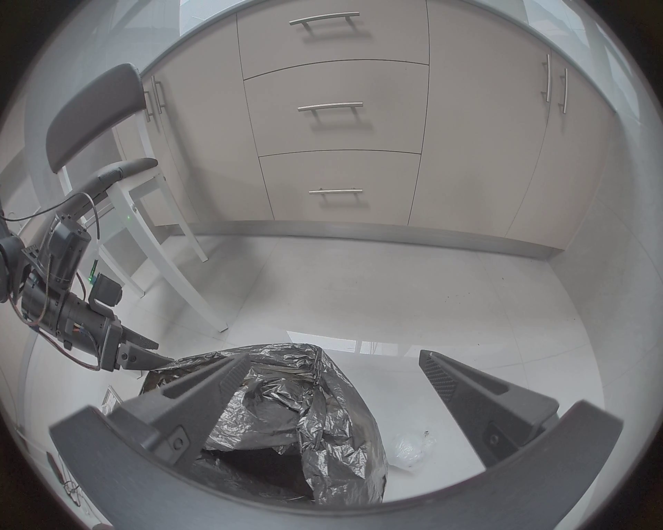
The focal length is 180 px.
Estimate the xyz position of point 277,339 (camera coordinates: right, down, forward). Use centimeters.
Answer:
(-13.3, 18.2, 42.0)

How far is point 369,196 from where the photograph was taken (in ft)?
1.624

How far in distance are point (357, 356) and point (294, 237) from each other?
515mm

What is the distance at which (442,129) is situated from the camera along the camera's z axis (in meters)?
0.322

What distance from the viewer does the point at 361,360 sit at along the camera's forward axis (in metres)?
0.372

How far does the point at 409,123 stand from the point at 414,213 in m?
0.252

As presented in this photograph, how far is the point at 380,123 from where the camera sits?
349 millimetres

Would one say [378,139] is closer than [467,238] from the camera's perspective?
Yes

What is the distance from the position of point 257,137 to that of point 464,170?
1.884 feet

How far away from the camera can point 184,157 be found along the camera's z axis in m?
0.462

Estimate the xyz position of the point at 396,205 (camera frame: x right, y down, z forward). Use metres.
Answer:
(0.195, -0.180, 0.495)

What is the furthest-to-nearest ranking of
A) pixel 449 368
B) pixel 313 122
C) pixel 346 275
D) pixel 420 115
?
pixel 346 275 → pixel 313 122 → pixel 420 115 → pixel 449 368

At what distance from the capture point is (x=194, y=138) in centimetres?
41.6

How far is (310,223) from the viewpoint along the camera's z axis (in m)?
0.673

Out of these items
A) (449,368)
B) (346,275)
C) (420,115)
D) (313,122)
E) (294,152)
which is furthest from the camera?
(346,275)

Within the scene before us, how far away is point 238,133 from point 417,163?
1.649 ft

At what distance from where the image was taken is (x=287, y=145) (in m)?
0.423

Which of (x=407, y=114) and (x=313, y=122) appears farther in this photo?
(x=313, y=122)

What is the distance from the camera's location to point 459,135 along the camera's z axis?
0.318 m

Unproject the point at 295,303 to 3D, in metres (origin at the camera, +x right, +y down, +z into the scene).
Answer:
(-0.098, 0.105, 0.495)

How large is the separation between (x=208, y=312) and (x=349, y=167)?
51.3 cm

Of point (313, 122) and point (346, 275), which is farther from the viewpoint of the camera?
point (346, 275)

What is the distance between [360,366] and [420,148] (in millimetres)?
538
